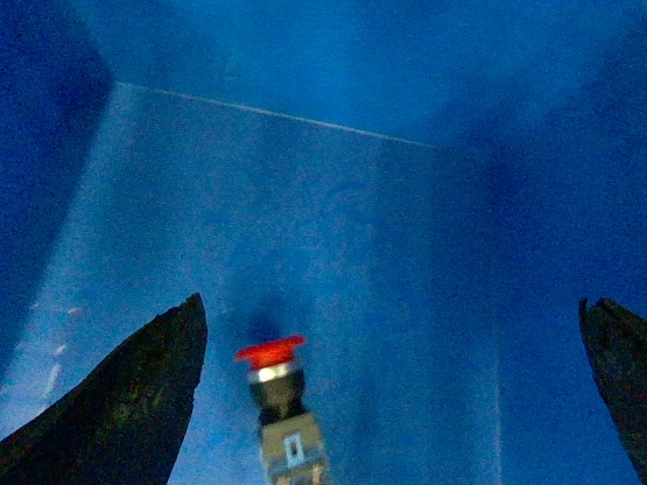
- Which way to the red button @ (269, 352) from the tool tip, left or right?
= left
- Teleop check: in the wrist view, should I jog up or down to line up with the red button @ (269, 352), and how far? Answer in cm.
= down 11.6
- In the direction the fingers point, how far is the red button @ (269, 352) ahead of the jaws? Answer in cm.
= 9.7
